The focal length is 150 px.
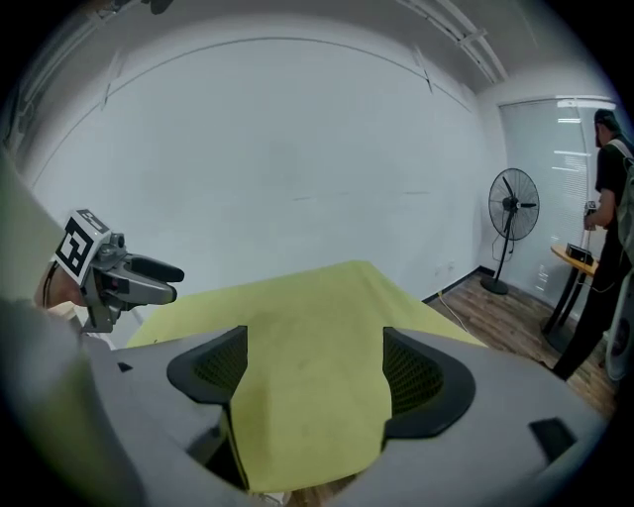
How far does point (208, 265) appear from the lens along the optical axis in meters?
0.65

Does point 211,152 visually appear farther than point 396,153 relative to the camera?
No

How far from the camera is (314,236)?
76.9 centimetres

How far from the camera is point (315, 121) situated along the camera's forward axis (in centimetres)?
60.3

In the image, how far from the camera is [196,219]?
1.908 feet

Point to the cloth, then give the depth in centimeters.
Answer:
(306, 318), 36.4 centimeters

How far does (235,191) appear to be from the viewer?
60.5 cm

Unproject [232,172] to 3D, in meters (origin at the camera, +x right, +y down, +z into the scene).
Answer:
(-0.388, -0.364, 0.576)

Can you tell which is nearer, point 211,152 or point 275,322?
point 275,322

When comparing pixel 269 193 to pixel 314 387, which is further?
pixel 269 193

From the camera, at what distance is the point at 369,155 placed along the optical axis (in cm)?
72.6

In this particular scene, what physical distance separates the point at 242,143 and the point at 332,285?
731mm

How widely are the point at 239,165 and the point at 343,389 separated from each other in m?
0.83

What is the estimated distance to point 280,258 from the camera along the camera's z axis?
0.75 meters

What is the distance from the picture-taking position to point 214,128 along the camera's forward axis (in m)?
0.49

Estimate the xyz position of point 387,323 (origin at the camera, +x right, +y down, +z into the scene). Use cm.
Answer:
(16.0, 16.2, 30.8)

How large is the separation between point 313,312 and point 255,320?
0.16m

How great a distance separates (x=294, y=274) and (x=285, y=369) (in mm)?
405
